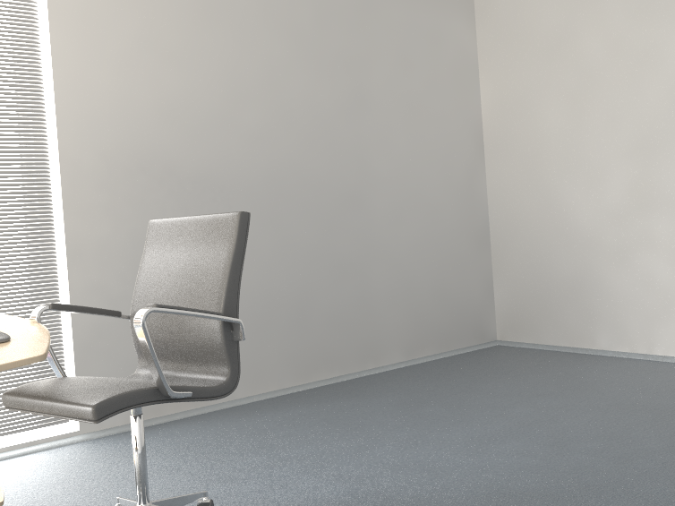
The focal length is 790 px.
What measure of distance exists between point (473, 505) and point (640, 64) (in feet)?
10.5

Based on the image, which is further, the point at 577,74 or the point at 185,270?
the point at 577,74

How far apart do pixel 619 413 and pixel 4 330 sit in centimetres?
269

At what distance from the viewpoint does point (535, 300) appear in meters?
5.56

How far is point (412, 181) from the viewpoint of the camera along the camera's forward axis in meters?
5.38

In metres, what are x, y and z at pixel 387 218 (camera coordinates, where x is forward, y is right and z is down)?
(5.24, 0.33, -0.23)

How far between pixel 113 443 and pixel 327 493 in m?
1.42

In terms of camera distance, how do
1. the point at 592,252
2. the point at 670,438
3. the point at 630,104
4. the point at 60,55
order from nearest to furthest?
the point at 670,438
the point at 60,55
the point at 630,104
the point at 592,252

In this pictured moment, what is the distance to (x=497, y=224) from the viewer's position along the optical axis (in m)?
5.79

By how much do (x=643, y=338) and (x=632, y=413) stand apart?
1.37m

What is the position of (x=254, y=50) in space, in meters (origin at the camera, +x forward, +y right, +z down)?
(4.64, -0.48, -1.18)

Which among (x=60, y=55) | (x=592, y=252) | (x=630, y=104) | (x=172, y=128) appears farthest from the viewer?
(x=592, y=252)

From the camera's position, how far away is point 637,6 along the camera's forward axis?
475cm

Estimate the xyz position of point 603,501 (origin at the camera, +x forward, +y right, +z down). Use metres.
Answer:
(2.62, 0.88, 0.83)

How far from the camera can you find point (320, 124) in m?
4.92

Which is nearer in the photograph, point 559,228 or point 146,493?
point 146,493

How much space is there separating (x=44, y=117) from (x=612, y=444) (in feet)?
10.0

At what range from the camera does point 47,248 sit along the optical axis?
3.99 metres

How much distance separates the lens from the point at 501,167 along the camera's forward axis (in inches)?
225

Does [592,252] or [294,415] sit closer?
[294,415]

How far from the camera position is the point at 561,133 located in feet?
17.3

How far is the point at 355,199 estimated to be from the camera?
5.08 m

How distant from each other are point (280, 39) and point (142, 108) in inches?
39.7
